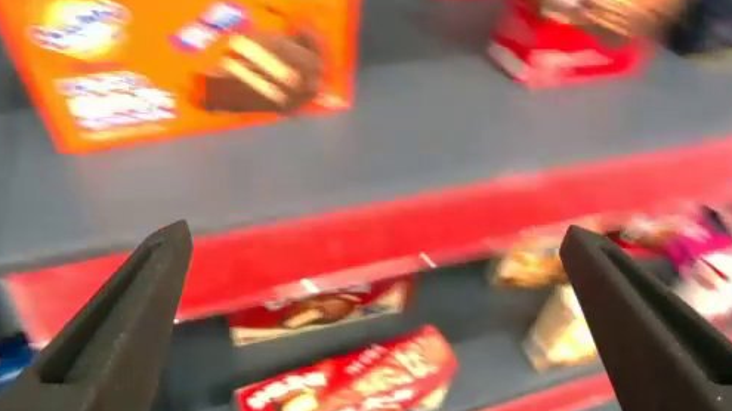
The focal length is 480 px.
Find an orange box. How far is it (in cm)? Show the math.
Position in the image: (158, 62)
Edge pixels: (18, 70), (354, 70)
Span in pixels = 354 - 18 = 336 px
Physical span ≈ 19.7 cm
Distance from the camera = focal length × physical span / span in pixels = 480 × 19.7 / 336 = 28.1 cm
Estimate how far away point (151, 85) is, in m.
0.28
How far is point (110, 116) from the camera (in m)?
0.28
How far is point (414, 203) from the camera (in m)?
0.29
